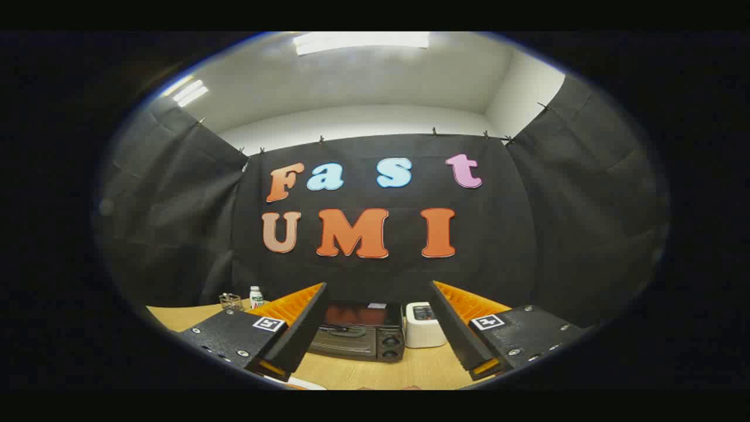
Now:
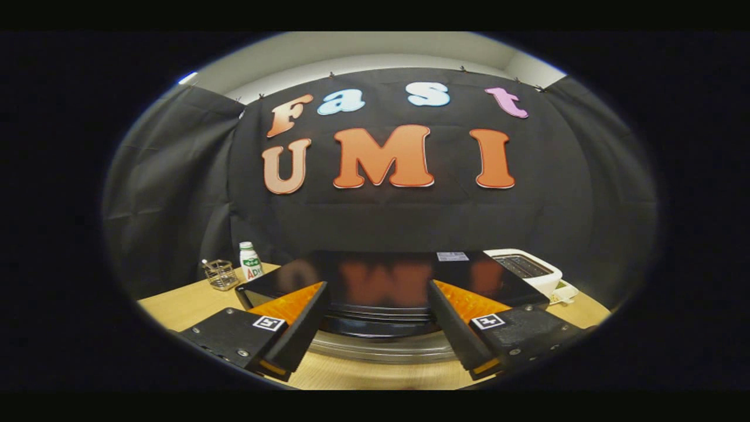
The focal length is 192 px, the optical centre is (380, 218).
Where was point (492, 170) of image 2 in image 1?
[435, 244]
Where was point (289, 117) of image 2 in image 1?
[284, 186]
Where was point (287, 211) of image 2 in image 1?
[279, 264]
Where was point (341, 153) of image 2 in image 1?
[322, 228]
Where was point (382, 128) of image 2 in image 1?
[354, 210]
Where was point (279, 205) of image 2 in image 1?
[273, 259]
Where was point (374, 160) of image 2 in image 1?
[346, 237]
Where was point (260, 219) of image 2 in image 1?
[256, 268]
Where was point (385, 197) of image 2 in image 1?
[353, 264]
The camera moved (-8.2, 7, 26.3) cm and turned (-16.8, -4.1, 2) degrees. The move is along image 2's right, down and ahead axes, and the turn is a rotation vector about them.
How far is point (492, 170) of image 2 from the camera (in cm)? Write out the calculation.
In image 1: (435, 244)
Lens distortion: too large to triangulate
Depth by eye ≈ 62.1 cm
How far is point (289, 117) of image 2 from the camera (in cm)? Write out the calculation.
In image 1: (284, 186)
Lens distortion: too large to triangulate
Depth by eye ≈ 77.3 cm
